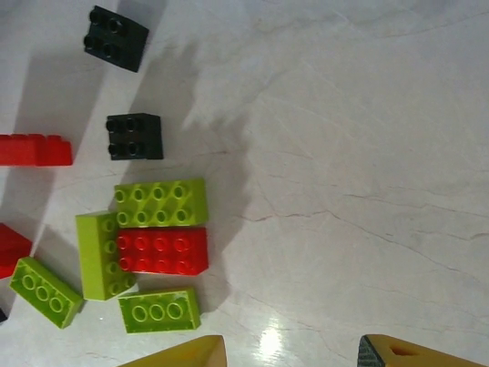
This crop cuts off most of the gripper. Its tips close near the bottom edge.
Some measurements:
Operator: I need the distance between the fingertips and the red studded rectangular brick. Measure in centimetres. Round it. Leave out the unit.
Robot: 19
